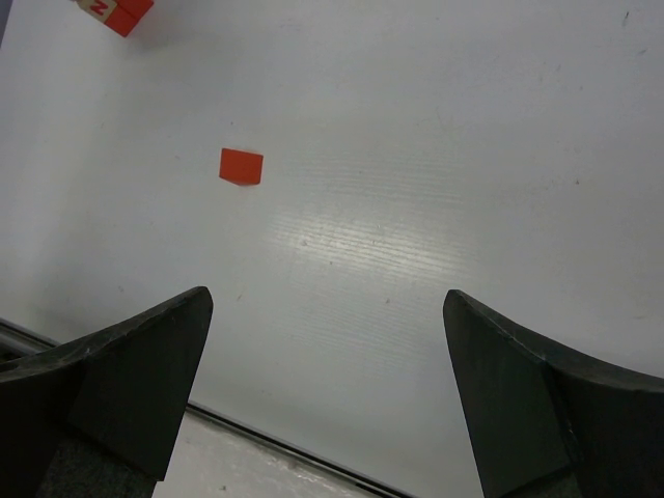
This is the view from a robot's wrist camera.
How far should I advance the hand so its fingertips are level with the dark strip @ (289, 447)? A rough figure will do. 1 cm from the fingertips.
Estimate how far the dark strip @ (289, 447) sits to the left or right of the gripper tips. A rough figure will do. 4 cm left, approximately.
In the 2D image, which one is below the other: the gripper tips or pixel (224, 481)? In the 2D image, pixel (224, 481) is below the gripper tips.
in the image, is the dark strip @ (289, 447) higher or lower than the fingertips The dark strip @ (289, 447) is lower in the image.
